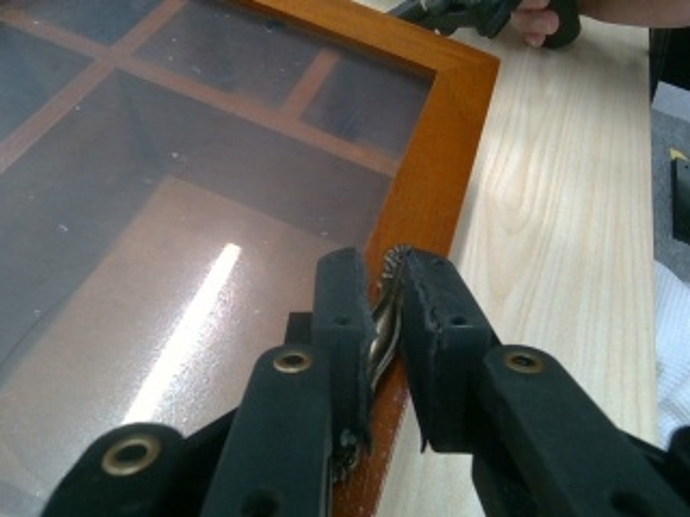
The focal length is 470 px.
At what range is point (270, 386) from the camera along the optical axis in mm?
67

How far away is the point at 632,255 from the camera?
0.759 ft

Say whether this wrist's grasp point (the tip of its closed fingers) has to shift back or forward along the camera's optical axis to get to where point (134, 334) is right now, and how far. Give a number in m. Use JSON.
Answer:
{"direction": "forward", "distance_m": 0.038}

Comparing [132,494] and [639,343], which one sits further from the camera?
[639,343]

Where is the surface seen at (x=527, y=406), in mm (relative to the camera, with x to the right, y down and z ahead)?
(24, 20, 63)

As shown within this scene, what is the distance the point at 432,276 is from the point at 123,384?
0.330ft

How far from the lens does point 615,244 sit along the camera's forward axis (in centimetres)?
23.2

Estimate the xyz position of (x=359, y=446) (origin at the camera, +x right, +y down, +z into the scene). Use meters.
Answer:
(0.002, 0.034, 0.084)

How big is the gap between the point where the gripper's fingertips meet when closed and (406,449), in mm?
78

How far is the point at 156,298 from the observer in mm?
161

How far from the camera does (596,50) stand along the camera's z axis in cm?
32.3

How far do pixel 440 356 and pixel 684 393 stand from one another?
0.773 ft

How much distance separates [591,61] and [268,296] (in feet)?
0.927

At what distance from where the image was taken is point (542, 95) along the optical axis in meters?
0.284

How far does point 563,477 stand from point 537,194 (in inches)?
8.29

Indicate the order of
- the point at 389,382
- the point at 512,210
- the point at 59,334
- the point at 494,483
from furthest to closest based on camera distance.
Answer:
the point at 512,210 > the point at 59,334 > the point at 389,382 > the point at 494,483

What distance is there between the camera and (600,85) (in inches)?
11.87

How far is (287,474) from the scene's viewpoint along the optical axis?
0.171 feet

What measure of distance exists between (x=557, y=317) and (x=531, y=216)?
2.13 inches

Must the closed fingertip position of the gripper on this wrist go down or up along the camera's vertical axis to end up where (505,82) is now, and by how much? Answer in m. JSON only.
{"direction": "up", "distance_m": 0.114}

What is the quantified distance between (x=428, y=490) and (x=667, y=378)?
0.548ft

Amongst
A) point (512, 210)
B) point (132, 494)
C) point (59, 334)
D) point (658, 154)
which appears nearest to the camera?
point (132, 494)

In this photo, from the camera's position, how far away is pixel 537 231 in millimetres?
227

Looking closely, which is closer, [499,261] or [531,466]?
[531,466]

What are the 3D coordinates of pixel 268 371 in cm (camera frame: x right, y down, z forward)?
(-1.2, 1.7, 7.0)

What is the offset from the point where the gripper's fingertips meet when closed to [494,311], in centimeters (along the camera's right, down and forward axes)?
(5.6, 1.5, 8.6)

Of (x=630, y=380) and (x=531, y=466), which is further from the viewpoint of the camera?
(x=630, y=380)
